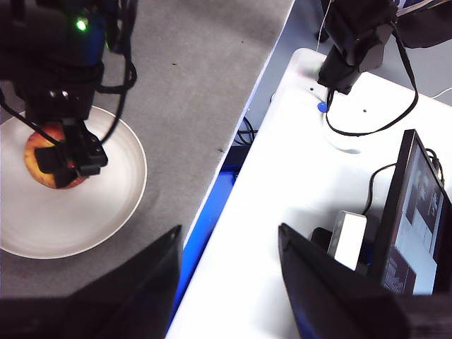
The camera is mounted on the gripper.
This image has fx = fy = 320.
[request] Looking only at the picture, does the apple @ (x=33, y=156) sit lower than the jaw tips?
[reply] No
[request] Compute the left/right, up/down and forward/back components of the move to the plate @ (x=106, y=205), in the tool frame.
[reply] Left: 15.5 centimeters / down: 10.9 centimeters / forward: 24.3 centimeters
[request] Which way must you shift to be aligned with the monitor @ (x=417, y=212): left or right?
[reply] Right
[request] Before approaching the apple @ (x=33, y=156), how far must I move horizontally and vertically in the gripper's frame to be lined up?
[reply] Left: 21.6 centimeters / down: 3.8 centimeters
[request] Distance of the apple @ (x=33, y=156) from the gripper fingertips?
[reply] Approximately 31.0 centimeters
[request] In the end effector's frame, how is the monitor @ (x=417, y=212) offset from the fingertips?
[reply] Right: 20.0 centimeters / down: 9.2 centimeters / forward: 19.4 centimeters
